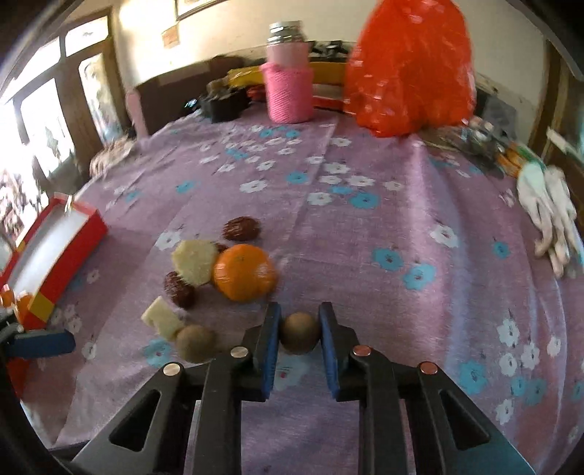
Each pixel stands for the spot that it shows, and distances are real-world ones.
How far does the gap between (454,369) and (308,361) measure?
0.090 meters

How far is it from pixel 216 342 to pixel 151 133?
1450mm

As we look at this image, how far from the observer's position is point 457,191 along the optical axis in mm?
197

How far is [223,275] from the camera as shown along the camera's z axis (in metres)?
0.123

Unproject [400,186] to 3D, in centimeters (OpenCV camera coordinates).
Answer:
(10.6, -6.7, 20.8)

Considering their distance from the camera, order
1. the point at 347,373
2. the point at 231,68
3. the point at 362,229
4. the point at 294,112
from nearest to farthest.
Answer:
the point at 347,373, the point at 362,229, the point at 294,112, the point at 231,68

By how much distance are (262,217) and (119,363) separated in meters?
0.162

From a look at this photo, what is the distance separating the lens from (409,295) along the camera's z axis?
0.132m

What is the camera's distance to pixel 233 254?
0.128 meters

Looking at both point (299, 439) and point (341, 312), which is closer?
point (299, 439)

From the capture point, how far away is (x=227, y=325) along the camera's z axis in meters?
0.126

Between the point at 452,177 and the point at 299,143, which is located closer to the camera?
the point at 452,177

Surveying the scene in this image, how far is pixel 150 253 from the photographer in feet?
0.545

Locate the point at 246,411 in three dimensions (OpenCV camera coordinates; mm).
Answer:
(-27, 83, 93)

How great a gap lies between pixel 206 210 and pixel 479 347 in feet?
0.814

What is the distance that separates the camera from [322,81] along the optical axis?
0.324m

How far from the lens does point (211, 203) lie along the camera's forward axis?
0.202 m

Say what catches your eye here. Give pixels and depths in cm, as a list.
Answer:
- small round brown fruit (299,333): 10.6 cm
- pale peeled fruit (194,261): 12.7 cm
- wrinkled dark-red fruit (179,289): 12.9 cm
- pale peeled chunk (162,320): 10.5 cm
